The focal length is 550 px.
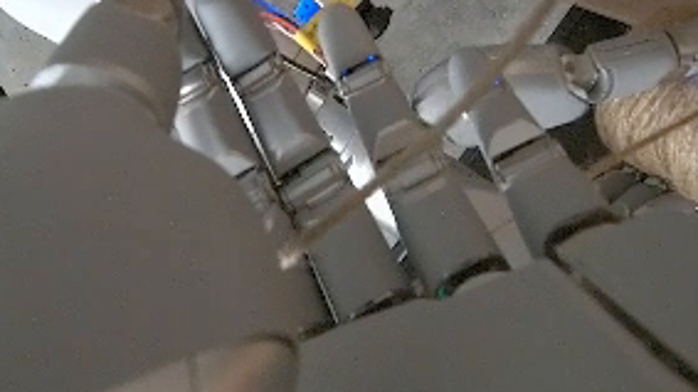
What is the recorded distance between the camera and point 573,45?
82.1cm

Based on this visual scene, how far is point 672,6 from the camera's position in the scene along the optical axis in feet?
1.952

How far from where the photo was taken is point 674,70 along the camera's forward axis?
0.718 feet

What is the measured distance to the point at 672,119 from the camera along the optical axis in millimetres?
231

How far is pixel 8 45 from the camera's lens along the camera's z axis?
0.680 meters

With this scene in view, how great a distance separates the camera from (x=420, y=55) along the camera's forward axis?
34.42 inches

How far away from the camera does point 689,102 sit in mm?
226
